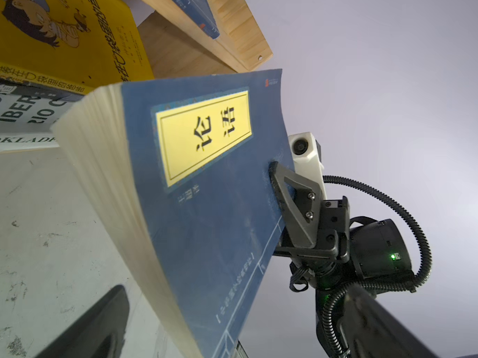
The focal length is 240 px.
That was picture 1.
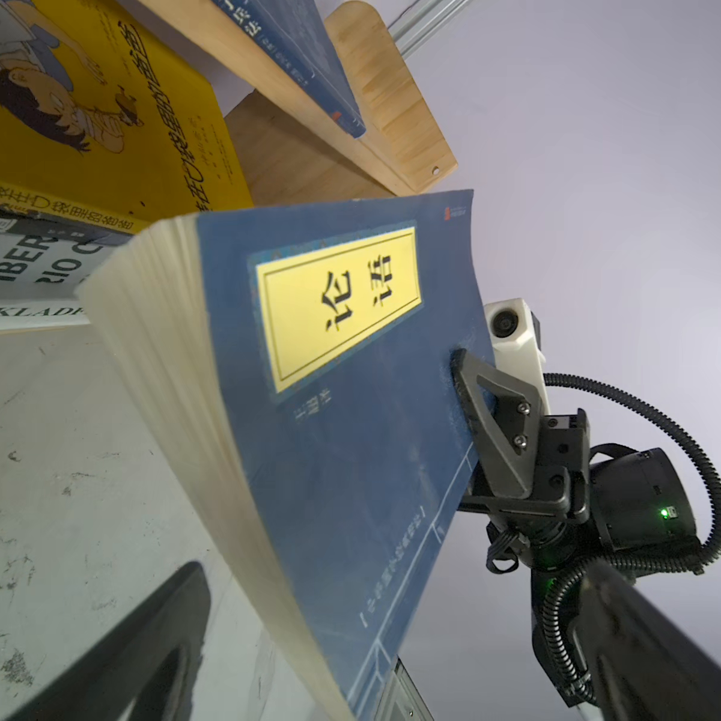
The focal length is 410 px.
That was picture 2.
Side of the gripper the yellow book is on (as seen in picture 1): left
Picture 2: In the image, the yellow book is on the left.
